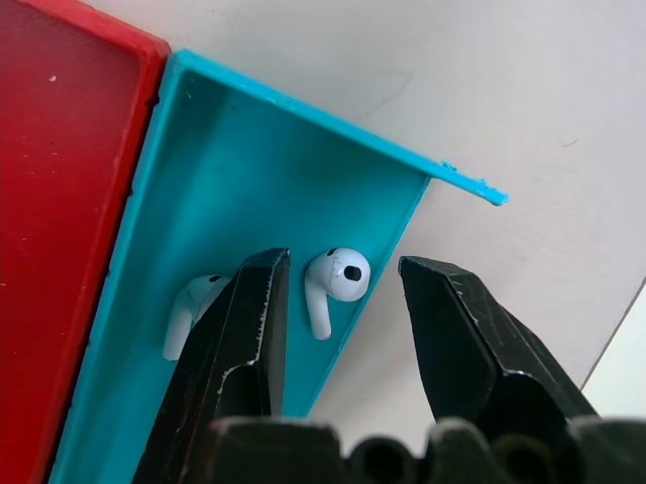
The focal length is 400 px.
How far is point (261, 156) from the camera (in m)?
0.107
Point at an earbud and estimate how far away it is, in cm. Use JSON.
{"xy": [339, 272], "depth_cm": 10.9}
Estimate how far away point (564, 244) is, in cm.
15.1
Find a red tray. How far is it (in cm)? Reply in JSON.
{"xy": [82, 73], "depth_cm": 8.8}
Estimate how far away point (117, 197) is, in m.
0.089
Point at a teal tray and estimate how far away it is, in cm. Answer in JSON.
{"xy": [247, 170], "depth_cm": 10.8}
